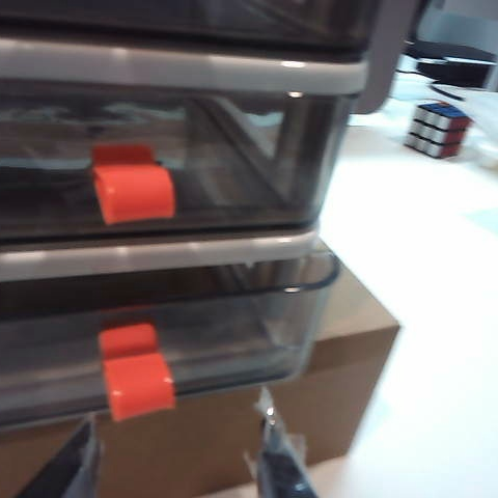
### In this wrist-cam shot, is the smoky-grey bottom drawer at <92, 359> on the left or the right side of the fingers?
[A] right
[B] left
B

### Would the gripper still be short of the smoky-grey bottom drawer at <92, 359> after advancing 9 centimeters in the direction it points?
[A] No
[B] Yes
A

